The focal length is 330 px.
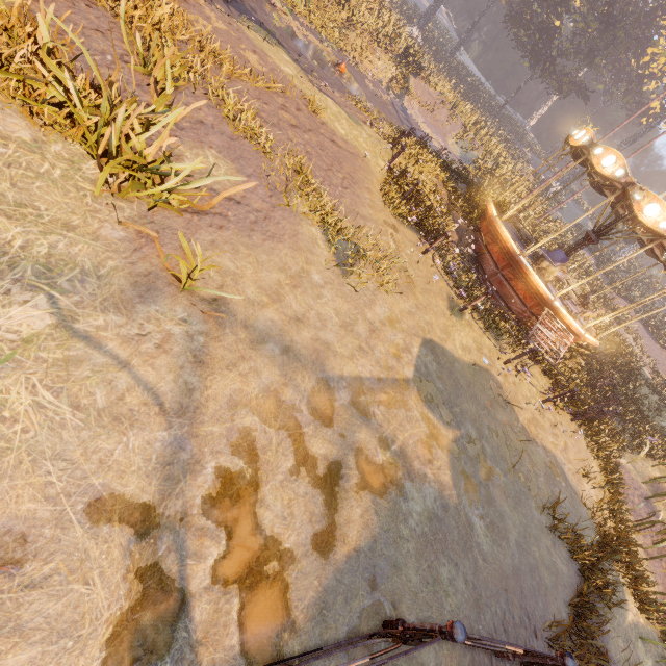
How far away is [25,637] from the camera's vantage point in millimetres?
2109

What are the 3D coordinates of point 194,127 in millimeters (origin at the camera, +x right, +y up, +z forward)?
(-2383, 3525, 5711)

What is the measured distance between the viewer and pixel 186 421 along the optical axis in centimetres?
334

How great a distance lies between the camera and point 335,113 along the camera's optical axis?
11047mm

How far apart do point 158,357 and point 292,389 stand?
1709mm

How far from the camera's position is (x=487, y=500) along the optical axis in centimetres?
593

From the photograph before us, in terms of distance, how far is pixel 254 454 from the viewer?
369 cm

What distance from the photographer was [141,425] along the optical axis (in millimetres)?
3020

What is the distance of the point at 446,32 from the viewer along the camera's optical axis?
65.4m

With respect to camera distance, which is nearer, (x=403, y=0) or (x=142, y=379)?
(x=142, y=379)

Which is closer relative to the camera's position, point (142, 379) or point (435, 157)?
point (142, 379)

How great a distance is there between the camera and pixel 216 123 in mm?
6234

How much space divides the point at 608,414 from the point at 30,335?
50.8ft

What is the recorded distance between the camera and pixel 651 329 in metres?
29.5

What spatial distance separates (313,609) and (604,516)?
9478mm

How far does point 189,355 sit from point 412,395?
396 cm

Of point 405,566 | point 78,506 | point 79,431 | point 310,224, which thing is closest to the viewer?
point 78,506

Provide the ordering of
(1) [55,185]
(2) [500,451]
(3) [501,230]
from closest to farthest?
(1) [55,185] → (2) [500,451] → (3) [501,230]

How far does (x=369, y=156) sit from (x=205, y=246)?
8.67 metres

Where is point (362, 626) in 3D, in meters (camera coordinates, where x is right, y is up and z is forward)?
(0.31, -3.08, 3.49)

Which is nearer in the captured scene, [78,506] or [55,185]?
[78,506]

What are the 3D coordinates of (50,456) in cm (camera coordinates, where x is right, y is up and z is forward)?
(-217, -95, 255)

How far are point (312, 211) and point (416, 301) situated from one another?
128 inches
